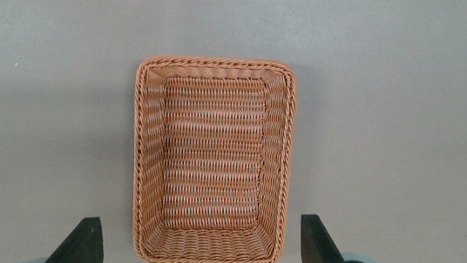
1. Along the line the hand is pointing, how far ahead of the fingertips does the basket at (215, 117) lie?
The basket at (215, 117): 40.2 centimetres.
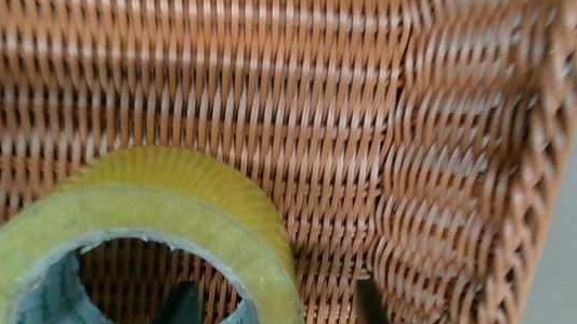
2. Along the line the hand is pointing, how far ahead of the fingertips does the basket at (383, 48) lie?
The basket at (383, 48): 2.1 centimetres.
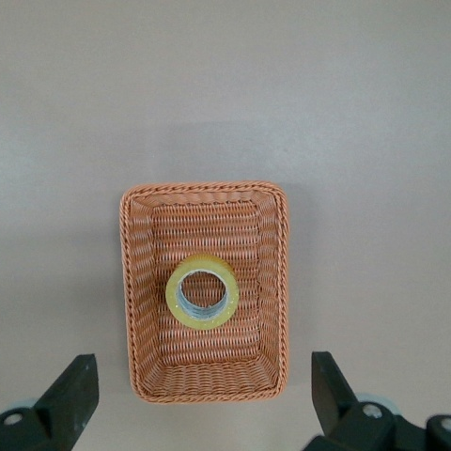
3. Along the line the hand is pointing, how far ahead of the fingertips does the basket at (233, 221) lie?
The basket at (233, 221): 42.1 centimetres.
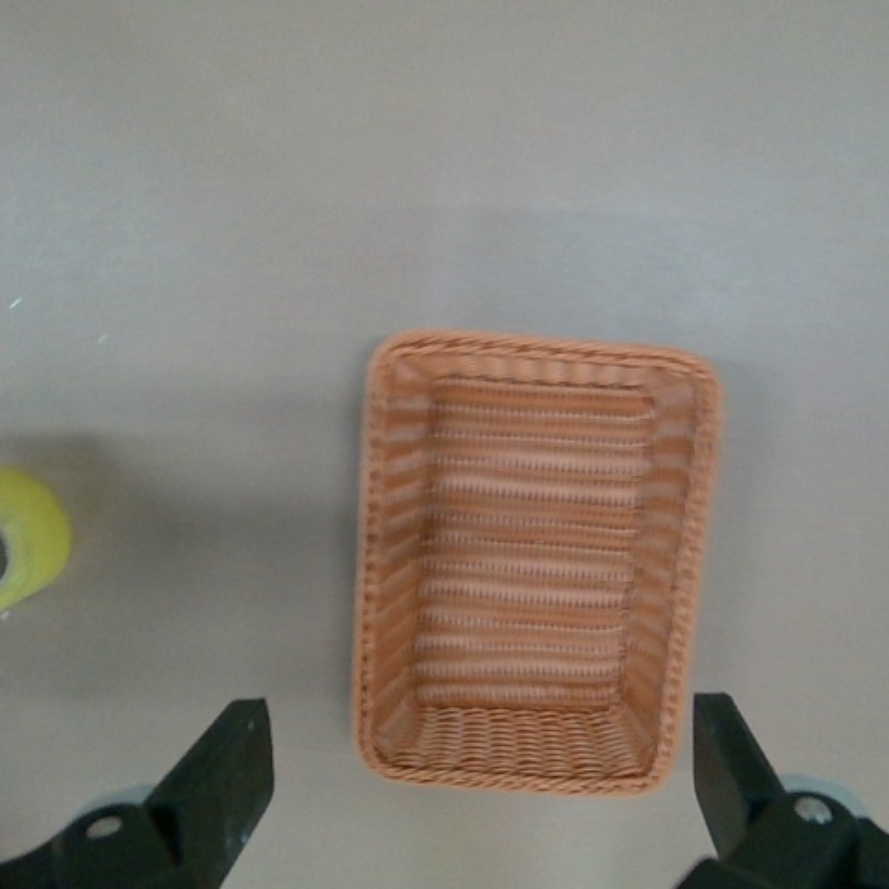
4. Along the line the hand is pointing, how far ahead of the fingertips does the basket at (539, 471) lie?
The basket at (539, 471): 38.8 centimetres.
